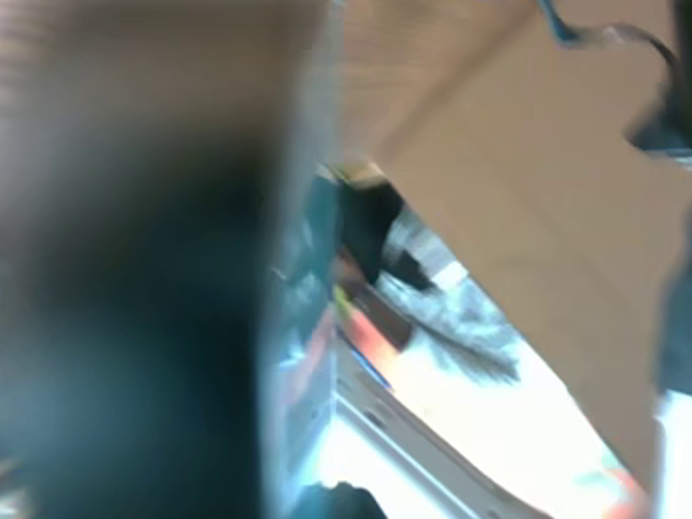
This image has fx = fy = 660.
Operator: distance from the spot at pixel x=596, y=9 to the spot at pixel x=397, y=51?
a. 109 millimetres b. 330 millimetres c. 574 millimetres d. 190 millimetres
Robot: b. 330 millimetres
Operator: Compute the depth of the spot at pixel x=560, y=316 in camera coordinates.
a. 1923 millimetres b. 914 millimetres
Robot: b. 914 millimetres
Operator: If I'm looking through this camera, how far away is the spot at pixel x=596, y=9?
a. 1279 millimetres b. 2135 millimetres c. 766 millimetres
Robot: c. 766 millimetres
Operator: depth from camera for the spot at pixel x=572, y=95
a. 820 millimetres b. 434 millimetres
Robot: a. 820 millimetres
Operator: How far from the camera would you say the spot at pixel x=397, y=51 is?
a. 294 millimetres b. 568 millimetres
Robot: b. 568 millimetres
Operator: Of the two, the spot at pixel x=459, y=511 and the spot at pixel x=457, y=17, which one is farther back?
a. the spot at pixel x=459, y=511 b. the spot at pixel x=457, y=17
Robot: b. the spot at pixel x=457, y=17
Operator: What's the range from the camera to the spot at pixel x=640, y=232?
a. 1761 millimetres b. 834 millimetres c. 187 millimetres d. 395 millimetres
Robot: b. 834 millimetres
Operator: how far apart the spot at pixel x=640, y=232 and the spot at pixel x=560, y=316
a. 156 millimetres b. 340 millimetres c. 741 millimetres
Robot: a. 156 millimetres
